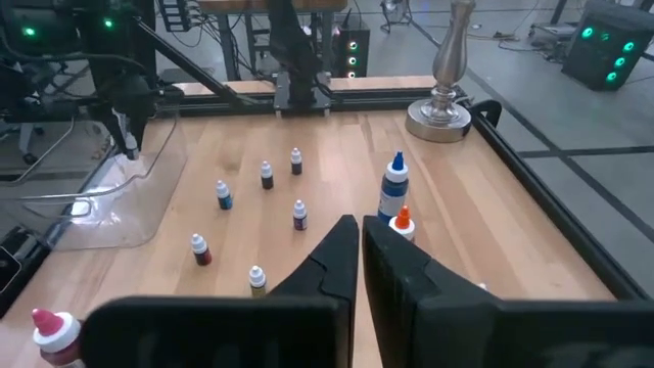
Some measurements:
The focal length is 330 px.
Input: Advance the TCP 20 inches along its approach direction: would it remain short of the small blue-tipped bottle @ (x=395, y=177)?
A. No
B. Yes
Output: A.
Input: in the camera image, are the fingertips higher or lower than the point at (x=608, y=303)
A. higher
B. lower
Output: A.
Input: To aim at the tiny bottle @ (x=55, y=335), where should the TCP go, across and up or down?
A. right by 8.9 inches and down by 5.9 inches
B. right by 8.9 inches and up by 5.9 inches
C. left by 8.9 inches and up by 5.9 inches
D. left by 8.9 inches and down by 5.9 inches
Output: D.
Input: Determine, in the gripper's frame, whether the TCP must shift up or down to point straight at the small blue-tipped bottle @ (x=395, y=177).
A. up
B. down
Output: B.
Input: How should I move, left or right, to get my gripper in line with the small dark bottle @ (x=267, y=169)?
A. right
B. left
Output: B.
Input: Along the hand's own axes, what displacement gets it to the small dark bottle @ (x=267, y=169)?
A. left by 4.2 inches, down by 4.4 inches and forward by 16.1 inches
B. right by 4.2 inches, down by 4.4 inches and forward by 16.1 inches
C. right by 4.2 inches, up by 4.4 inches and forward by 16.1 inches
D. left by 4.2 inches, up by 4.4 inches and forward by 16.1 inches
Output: A.
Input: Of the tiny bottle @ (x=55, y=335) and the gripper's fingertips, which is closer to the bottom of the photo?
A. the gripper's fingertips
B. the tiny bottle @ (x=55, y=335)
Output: B.
